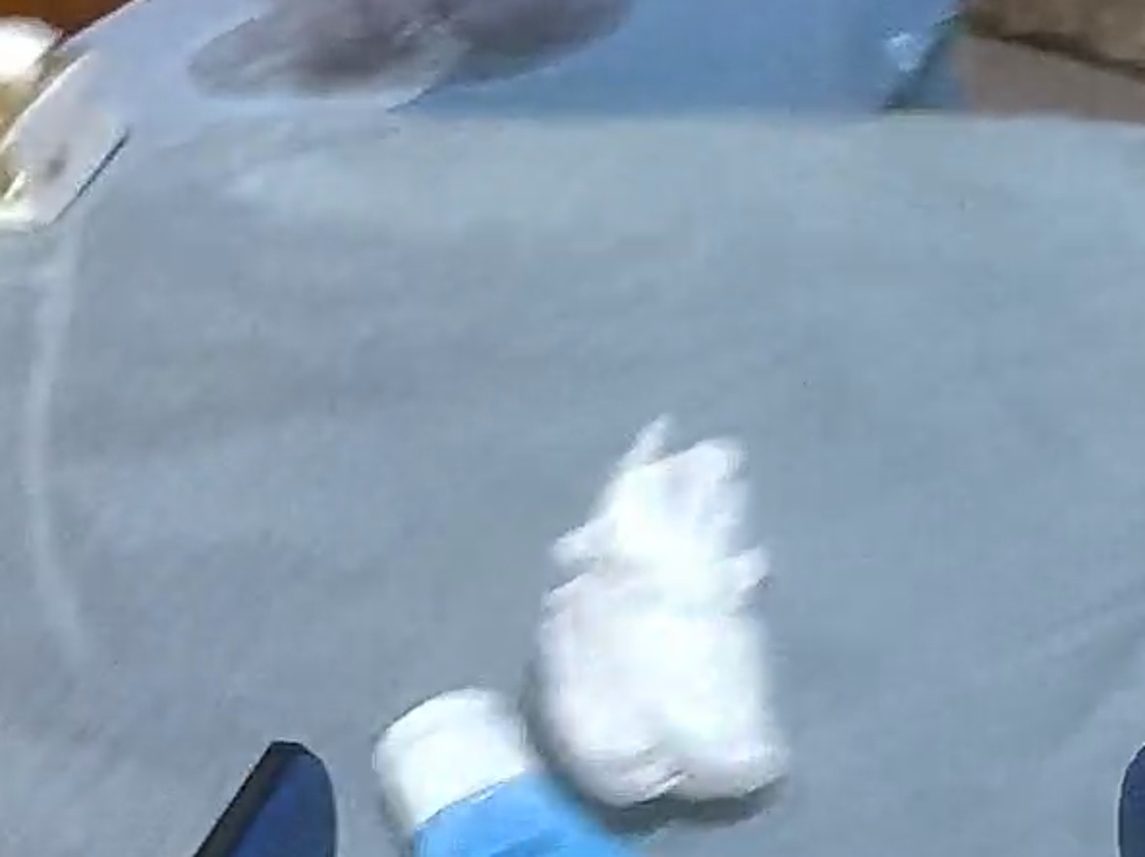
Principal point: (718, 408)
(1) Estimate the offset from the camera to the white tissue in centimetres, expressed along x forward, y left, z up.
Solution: 21.9, 1.3, -4.2
